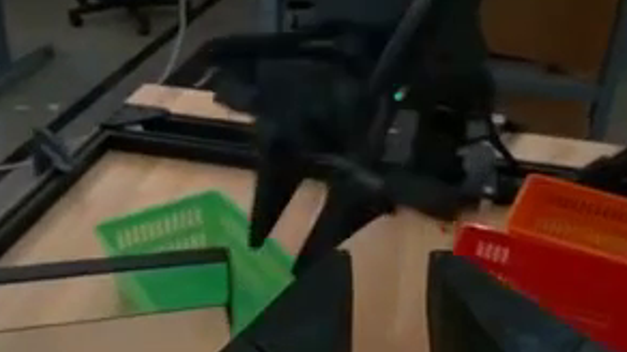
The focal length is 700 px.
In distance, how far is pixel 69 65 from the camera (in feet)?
10.625

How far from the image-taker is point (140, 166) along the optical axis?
768 mm

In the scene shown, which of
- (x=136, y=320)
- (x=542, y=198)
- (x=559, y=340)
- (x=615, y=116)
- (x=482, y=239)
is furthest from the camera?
(x=615, y=116)

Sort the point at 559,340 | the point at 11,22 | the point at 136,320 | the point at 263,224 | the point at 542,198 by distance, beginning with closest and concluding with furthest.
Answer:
the point at 559,340
the point at 136,320
the point at 263,224
the point at 542,198
the point at 11,22

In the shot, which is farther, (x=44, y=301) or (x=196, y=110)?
(x=196, y=110)

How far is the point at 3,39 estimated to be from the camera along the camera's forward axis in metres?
2.966

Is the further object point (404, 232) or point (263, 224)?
point (404, 232)

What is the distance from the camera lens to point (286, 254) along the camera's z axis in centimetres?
59.2

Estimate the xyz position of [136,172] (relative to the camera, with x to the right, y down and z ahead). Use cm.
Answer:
(-19.1, -0.4, 75.9)

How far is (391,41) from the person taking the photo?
0.375 m

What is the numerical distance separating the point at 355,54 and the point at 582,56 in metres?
2.251

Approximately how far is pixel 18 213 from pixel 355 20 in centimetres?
42.9

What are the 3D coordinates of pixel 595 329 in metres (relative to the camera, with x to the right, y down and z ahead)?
(0.229, 0.124, 0.555)

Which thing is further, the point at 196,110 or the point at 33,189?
the point at 196,110

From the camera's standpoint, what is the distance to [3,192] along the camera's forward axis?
7.598 feet

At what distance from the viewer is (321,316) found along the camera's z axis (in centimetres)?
8.0

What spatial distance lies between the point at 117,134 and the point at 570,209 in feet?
1.624

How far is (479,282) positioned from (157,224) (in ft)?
1.759

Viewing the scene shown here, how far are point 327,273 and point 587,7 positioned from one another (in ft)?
8.113

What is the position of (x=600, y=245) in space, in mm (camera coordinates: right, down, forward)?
(266, 65, 637)

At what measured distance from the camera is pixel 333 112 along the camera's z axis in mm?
383

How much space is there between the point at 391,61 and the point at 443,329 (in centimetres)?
30.0

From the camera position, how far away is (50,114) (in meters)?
2.796
